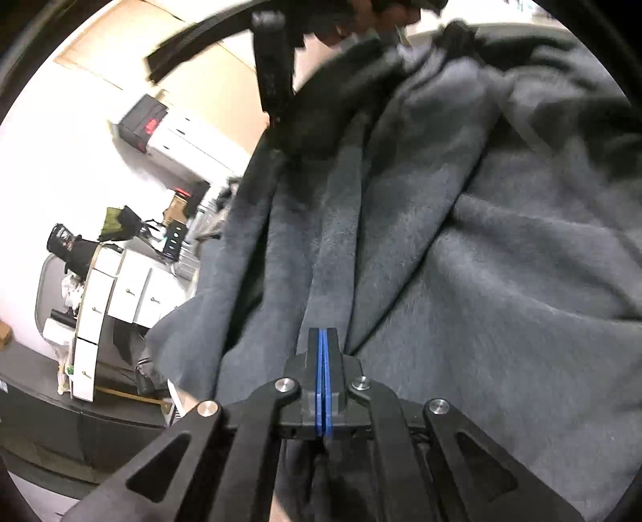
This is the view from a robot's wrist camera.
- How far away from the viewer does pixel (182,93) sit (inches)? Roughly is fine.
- 47 inches from the camera.
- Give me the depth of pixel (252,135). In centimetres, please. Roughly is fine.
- 163 centimetres or so.
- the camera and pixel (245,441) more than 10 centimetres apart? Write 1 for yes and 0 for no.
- 0
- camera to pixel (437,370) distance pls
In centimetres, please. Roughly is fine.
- Roughly 11 centimetres.
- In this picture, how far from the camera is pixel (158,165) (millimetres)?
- Around 1280 millimetres.
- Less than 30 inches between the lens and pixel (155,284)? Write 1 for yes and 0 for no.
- 0
